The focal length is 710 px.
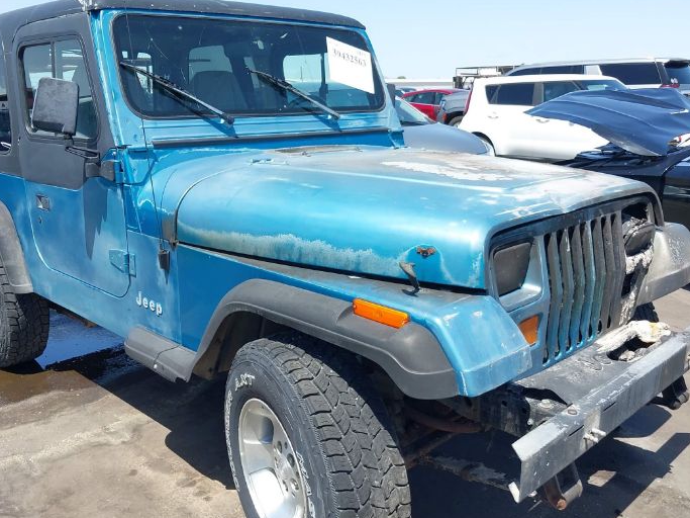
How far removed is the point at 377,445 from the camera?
2.26 m

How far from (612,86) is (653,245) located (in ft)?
31.8

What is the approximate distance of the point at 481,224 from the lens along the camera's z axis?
222 centimetres

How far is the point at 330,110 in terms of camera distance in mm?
3756

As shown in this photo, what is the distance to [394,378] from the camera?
2.07 meters

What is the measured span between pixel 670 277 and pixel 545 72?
42.0 ft

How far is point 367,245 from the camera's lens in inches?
93.3

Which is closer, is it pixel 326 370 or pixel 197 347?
pixel 326 370

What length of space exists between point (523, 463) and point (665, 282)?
142cm

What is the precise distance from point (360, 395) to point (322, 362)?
17 cm

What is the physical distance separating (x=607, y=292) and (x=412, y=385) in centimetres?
109

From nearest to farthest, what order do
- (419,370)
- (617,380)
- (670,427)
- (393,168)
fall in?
(419,370)
(617,380)
(393,168)
(670,427)

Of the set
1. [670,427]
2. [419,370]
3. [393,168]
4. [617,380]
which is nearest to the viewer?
[419,370]

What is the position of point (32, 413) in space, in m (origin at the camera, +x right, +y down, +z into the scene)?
(-1.80, 0.89, 4.04)

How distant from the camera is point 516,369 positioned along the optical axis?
211 cm

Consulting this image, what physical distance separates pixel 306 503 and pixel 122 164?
5.40 ft

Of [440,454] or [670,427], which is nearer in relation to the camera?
[440,454]

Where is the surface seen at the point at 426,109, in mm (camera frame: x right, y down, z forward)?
(2058, -3751, 17996)

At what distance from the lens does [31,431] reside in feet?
12.5

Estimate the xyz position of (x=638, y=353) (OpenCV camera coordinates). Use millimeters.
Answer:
(1131, 364, 2757)

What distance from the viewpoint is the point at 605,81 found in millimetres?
12003

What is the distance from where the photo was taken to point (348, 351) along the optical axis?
2482mm

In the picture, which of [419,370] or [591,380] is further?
[591,380]
